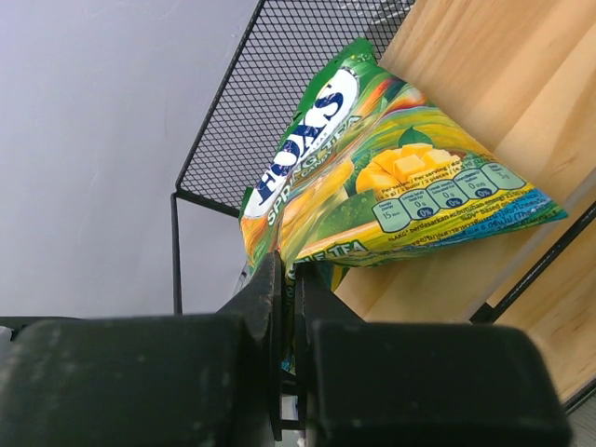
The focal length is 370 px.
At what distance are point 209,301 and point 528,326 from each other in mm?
523

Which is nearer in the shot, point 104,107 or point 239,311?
point 239,311

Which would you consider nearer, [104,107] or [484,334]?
[484,334]

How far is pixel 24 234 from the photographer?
0.509 m

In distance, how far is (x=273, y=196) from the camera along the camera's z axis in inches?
7.76

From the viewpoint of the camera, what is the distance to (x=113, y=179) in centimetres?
53.3

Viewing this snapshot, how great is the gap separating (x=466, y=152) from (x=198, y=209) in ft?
1.733

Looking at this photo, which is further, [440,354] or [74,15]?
[74,15]

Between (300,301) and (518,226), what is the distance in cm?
6.3

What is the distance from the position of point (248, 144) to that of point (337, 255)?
14.9 centimetres

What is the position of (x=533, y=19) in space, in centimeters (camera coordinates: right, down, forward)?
(9.5, -8.3, 14.7)

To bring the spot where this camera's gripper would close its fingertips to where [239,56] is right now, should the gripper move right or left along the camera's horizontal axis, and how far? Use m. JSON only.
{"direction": "left", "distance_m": 0.031}

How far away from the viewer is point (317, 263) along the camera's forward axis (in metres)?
0.130

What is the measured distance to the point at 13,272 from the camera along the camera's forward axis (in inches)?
20.48

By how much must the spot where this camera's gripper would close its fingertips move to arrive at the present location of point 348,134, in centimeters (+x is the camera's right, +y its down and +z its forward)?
(2.4, -5.6, 0.8)

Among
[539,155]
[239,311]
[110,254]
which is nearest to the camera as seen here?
[239,311]

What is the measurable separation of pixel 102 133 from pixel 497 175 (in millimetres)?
535

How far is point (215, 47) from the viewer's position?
0.528m

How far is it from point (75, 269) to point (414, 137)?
0.586 metres

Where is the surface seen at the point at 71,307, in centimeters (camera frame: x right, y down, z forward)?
(-36.3, 13.4, 57.3)

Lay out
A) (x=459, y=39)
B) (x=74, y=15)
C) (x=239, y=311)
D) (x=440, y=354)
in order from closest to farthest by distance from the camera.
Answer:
(x=440, y=354) → (x=239, y=311) → (x=459, y=39) → (x=74, y=15)

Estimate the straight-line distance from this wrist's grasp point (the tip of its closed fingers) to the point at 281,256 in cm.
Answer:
2.0

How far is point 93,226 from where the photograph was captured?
54.4 cm

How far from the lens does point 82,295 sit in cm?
57.3

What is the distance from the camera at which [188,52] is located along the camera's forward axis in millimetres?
517

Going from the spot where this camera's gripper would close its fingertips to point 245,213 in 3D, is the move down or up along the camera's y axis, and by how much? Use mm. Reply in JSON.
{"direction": "up", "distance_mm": 23}

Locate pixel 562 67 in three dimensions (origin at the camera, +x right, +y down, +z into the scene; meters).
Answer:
(0.096, -0.057, 0.132)
